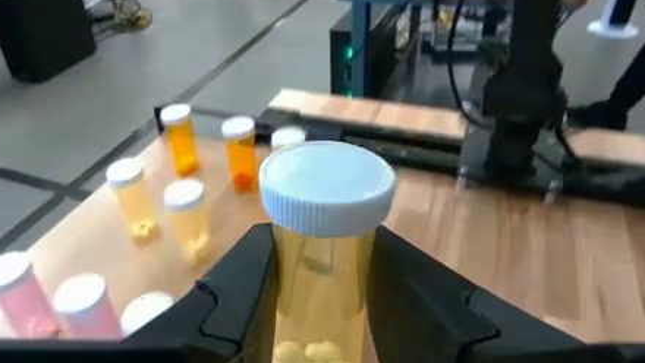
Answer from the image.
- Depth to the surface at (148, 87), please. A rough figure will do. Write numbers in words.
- two hundred eighty-five centimetres
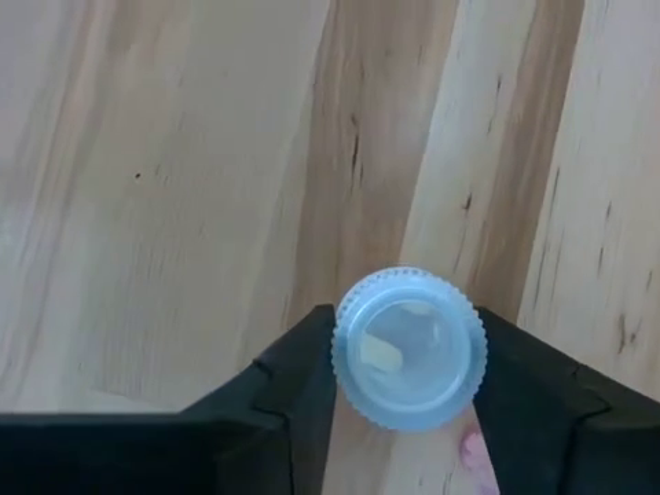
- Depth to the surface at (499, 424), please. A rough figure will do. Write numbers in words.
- eight centimetres
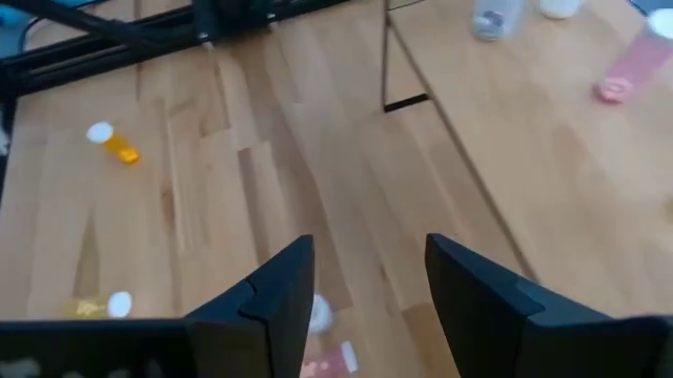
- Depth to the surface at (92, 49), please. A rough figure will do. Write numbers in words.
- fifty-four centimetres
